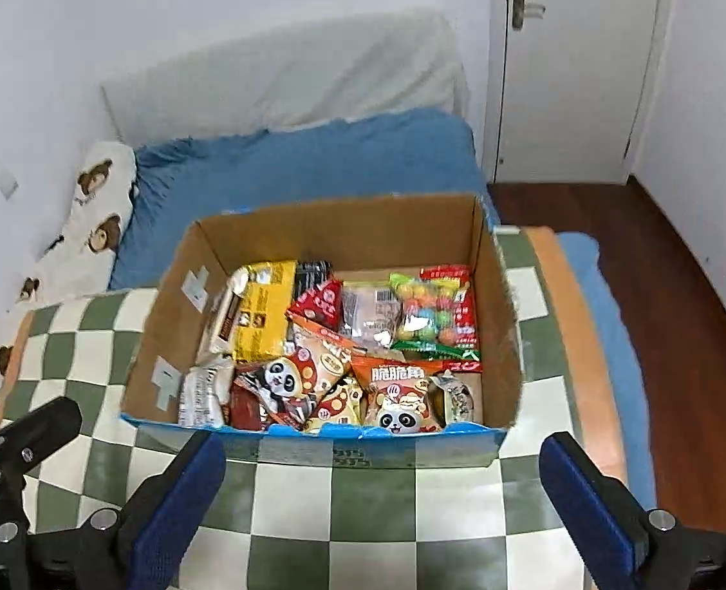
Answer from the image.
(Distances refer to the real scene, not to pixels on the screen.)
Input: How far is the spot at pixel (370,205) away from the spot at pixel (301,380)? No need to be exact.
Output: Going straight from the spot at pixel (370,205) to the spot at pixel (301,380) covers 20 cm.
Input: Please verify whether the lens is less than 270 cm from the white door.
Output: Yes.
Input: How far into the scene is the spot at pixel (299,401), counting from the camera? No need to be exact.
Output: Looking through the camera, the spot at pixel (299,401) is about 37 cm away.
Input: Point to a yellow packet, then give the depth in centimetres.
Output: (262,311), 46 cm
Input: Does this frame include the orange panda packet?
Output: Yes.
